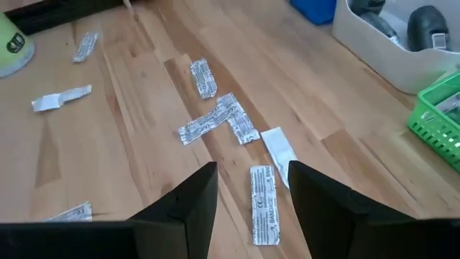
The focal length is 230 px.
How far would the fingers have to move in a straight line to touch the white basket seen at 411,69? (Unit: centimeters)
30.5 cm
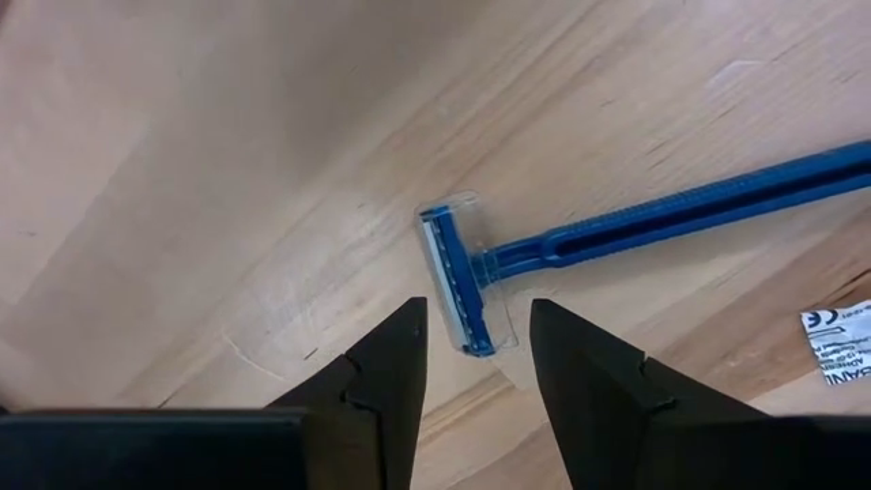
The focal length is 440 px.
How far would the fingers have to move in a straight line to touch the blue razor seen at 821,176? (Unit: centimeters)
8.9 cm
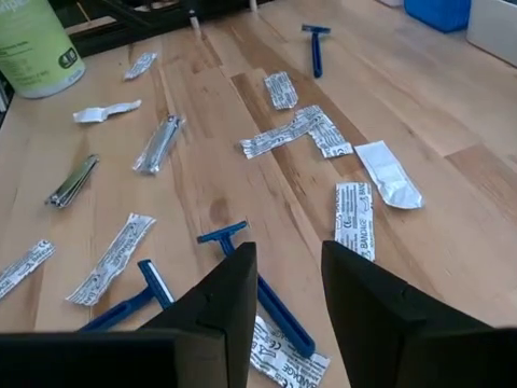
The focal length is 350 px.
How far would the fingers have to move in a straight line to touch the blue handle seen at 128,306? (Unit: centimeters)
18.4 cm
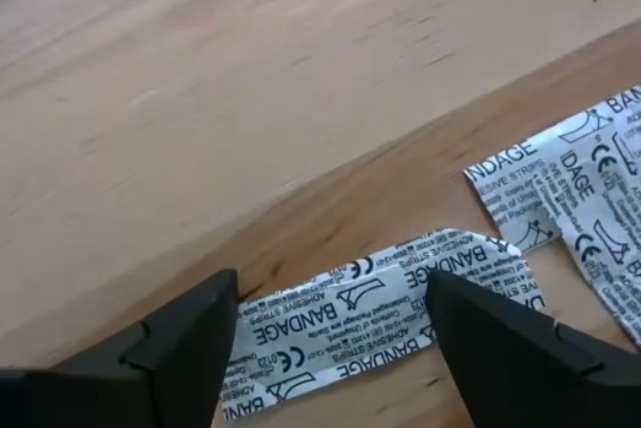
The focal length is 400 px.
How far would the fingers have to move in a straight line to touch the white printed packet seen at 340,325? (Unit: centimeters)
1.0 cm
